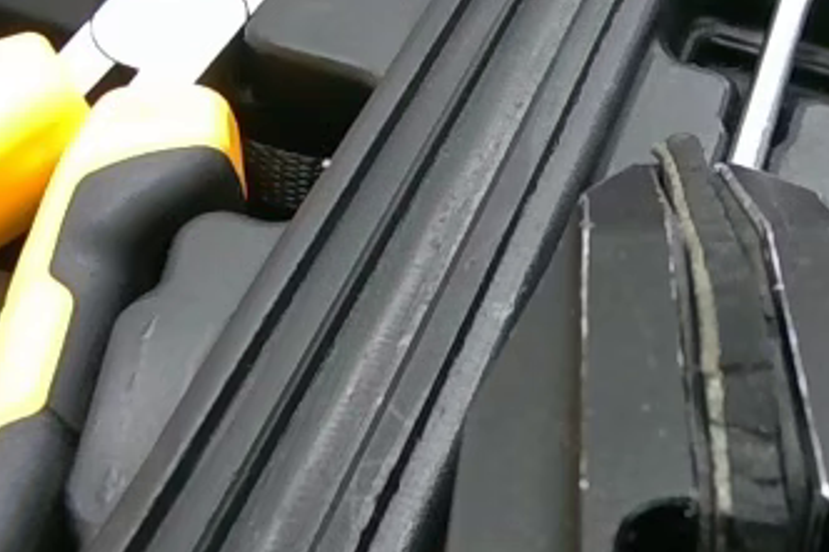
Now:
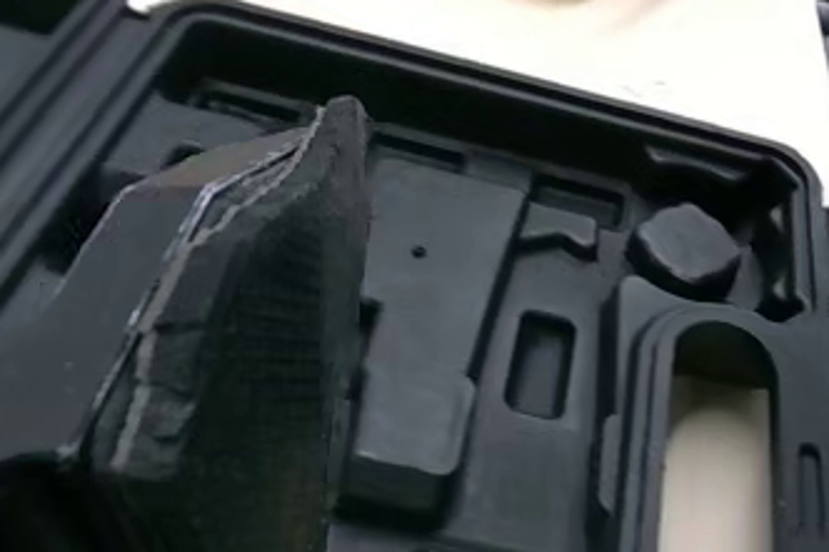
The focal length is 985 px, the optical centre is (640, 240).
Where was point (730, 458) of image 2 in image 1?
out of view
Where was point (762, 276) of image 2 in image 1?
out of view
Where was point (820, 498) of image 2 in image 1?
out of view
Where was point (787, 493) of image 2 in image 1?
out of view
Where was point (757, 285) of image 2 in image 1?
out of view
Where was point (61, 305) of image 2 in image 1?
on the gripper
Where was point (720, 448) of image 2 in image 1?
out of view
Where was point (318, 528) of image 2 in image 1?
on the gripper
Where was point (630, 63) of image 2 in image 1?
out of view
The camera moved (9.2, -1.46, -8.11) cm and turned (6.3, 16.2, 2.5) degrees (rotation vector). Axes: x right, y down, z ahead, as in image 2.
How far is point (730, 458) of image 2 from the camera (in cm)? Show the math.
Same point in image 1: out of view, so can't triangulate
Depth by eye ≈ 23.5 cm
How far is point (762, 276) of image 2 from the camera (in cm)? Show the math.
Same point in image 1: out of view, so can't triangulate
Depth by eye ≈ 27.5 cm
